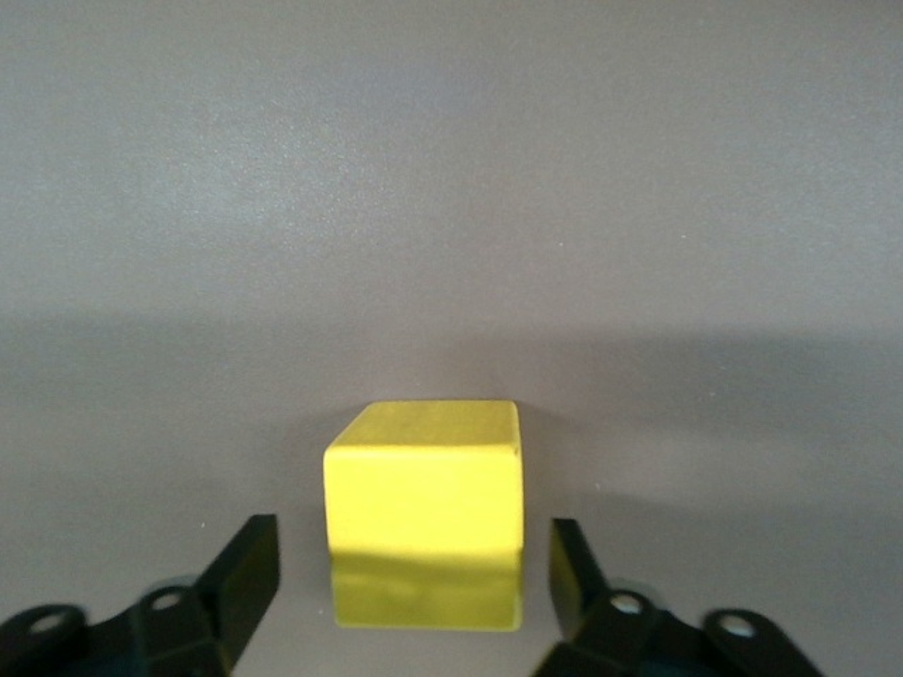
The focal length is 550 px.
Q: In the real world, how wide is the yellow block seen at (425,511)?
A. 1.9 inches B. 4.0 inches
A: A
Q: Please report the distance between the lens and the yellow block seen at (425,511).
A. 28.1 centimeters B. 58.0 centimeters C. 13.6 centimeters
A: C
